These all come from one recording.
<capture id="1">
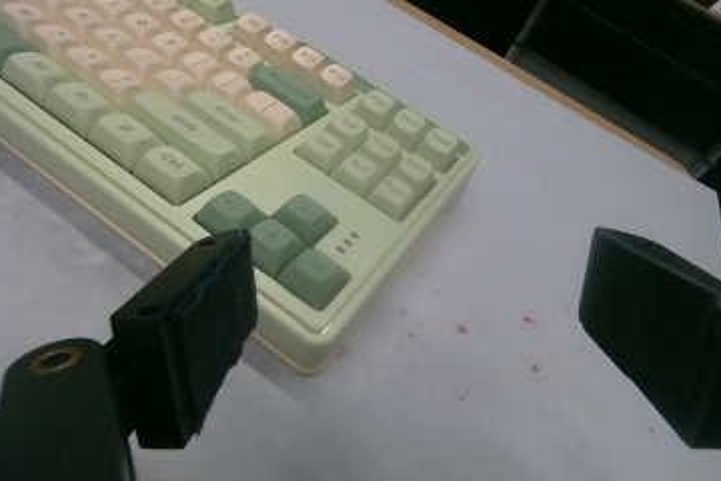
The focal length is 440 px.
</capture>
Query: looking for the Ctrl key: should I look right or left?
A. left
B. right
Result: A. left
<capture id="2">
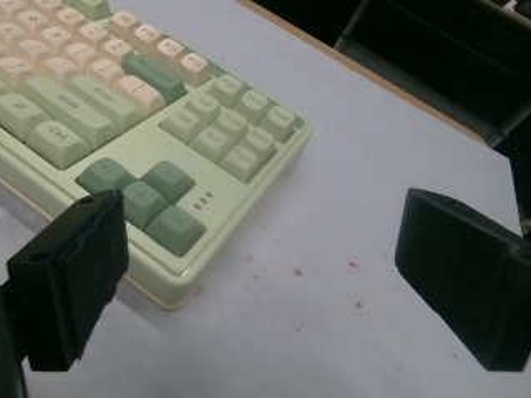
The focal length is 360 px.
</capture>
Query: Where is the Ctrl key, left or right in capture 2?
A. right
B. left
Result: B. left
